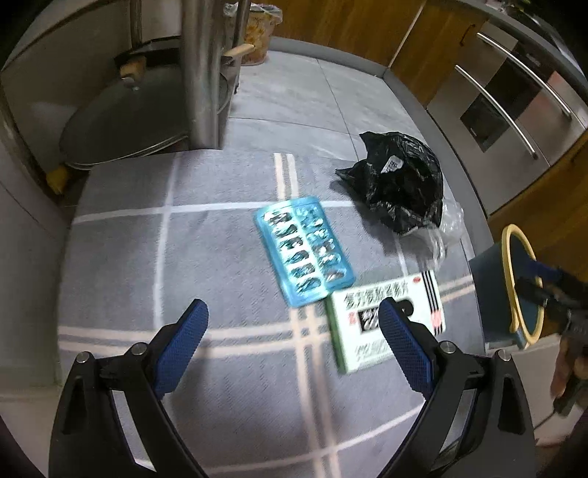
Camera distance of the spot at (336, 129) (cm)?
approximately 68.5 centimeters
What's the z-distance of the spot at (346, 399) from the camera (cm)?
approximately 16.1 centimeters
By what amount is the spot at (124, 309) deeper than the spot at (403, 352) (cm)?
approximately 7.1 centimeters
Quick one: depth of the spot at (298, 207) (cm)?
approximately 22.2 centimeters
What's the camera depth reading for the spot at (438, 144) (cm)?
approximately 76.7 centimeters
i need the depth for the spot at (201, 370)
(Unit: cm)
approximately 14.9 centimeters
Estimate, in the real 3D scene, the distance from the spot at (124, 309) to the spot at (403, 352). (Unit: cm)
approximately 20.4 centimeters
